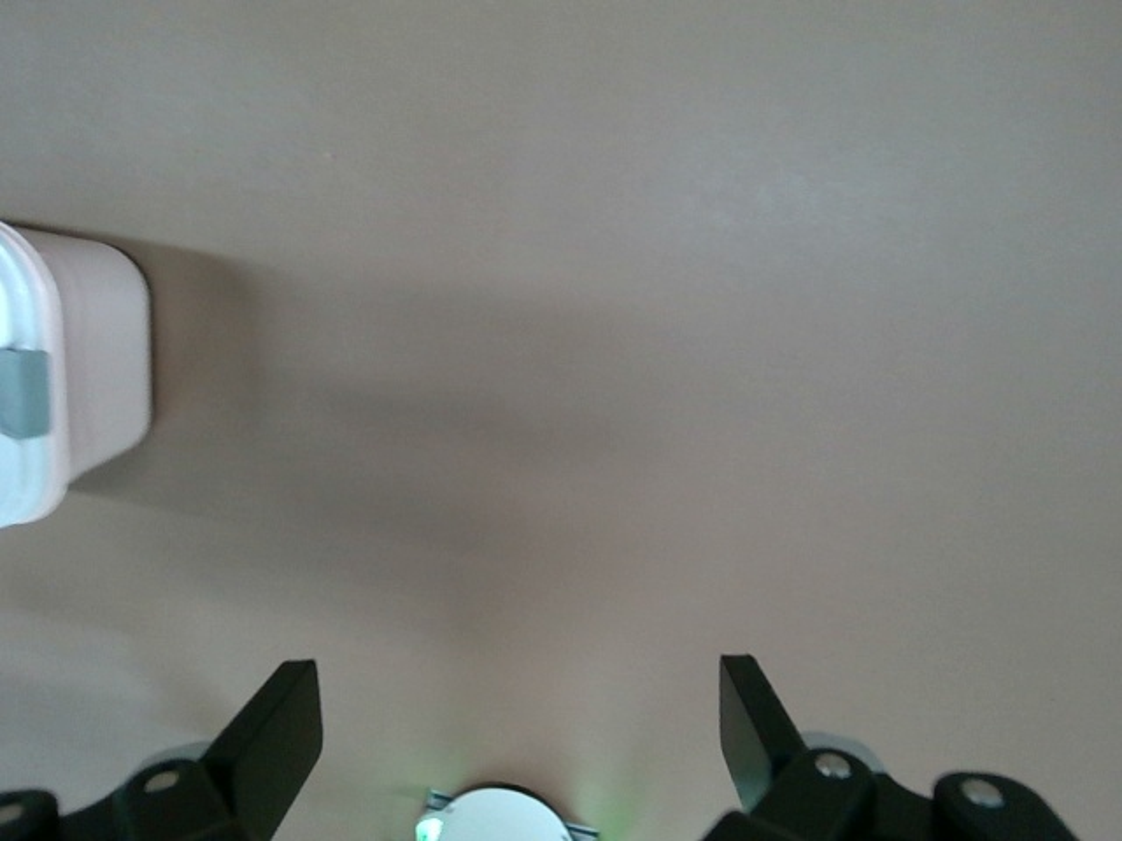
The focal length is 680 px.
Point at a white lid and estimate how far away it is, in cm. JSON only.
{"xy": [32, 447], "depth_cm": 49.9}
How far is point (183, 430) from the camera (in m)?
0.648
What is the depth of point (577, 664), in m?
0.663
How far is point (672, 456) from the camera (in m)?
0.594
